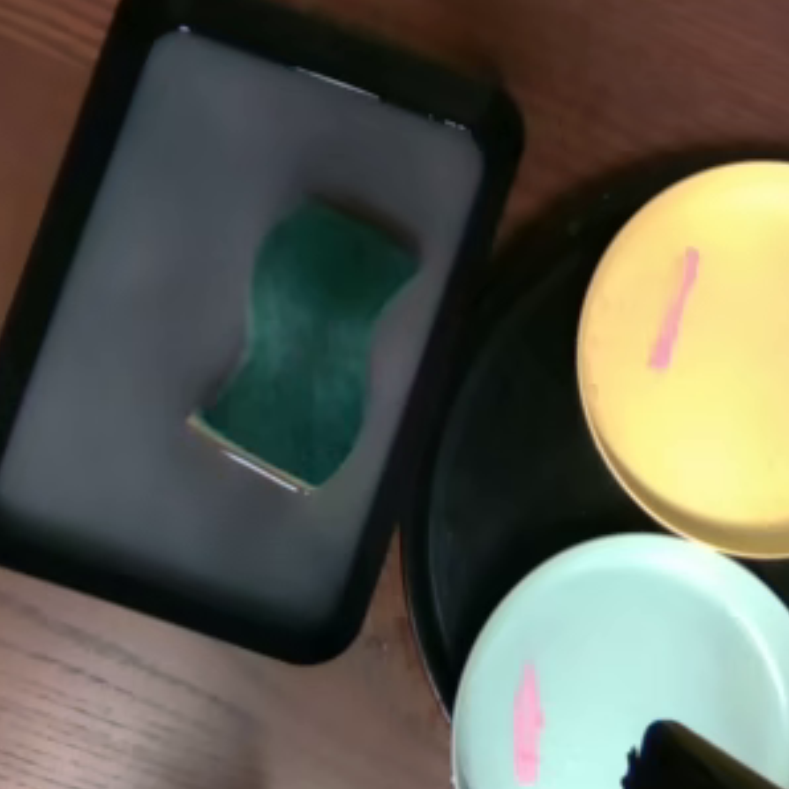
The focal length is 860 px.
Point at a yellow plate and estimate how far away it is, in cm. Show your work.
Pixel: (763, 324)
Edges: (766, 162), (766, 554)
Span in pixels = 554 − 162 = 392 px
True span ≈ 18.6 cm
Distance from the camera = focal length × true span / span in pixels = 860 × 18.6 / 392 = 40.8 cm
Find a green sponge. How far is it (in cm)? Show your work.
Pixel: (334, 268)
Edges: (258, 466), (358, 221)
Span in pixels = √((358 − 258)² + (466 − 221)²) = 265 px
True span ≈ 11.8 cm
Distance from the camera = focal length × true span / span in pixels = 860 × 11.8 / 265 = 38.3 cm
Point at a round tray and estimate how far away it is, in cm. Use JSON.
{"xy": [517, 496], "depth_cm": 41.3}
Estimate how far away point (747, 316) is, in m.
0.417
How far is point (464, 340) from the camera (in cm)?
40.8
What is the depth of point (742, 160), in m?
0.425
